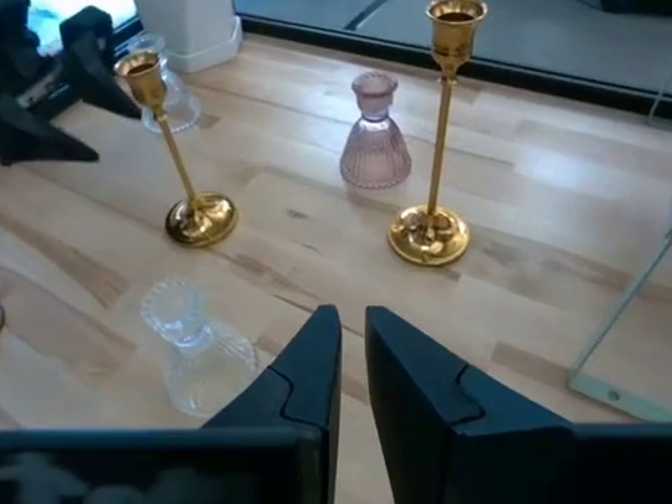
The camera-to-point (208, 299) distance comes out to 384 millimeters.
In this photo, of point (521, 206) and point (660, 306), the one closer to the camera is point (660, 306).
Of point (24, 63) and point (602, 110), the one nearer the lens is point (24, 63).
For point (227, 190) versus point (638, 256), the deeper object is point (227, 190).
